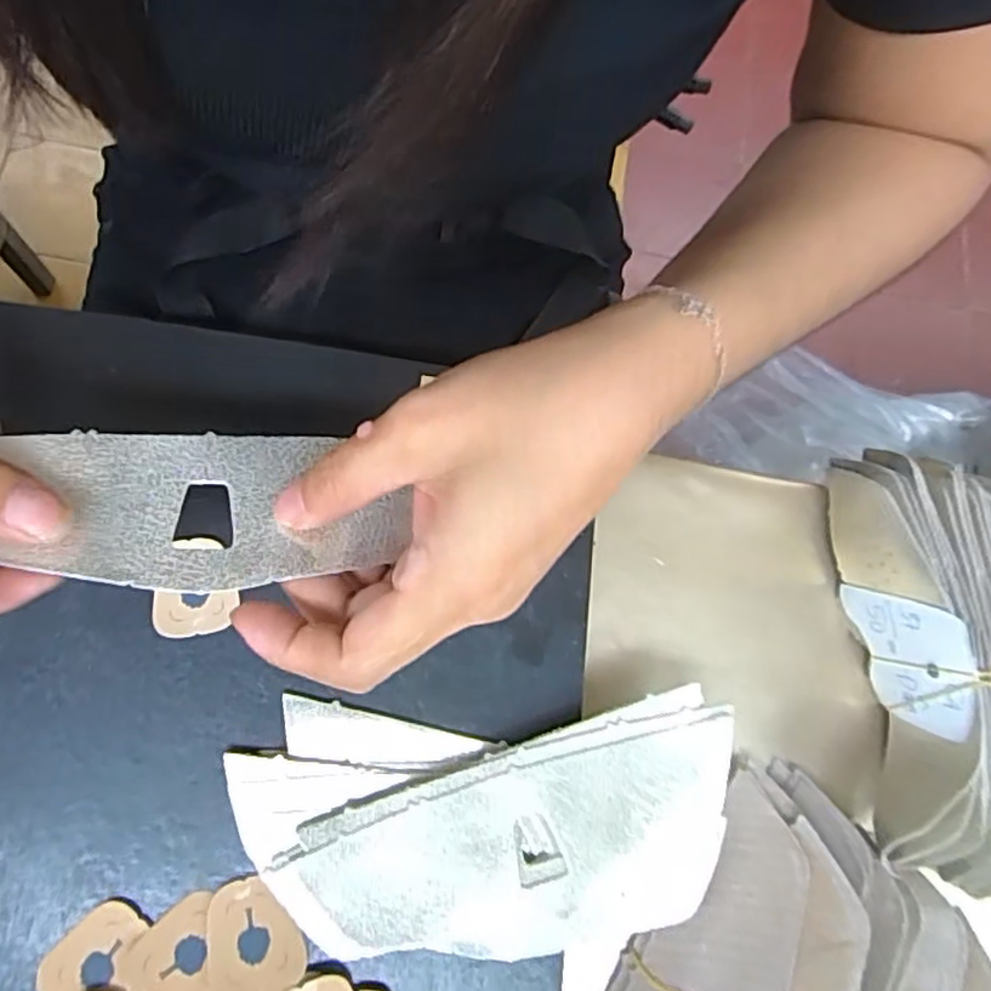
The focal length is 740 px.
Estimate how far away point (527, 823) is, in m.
0.267
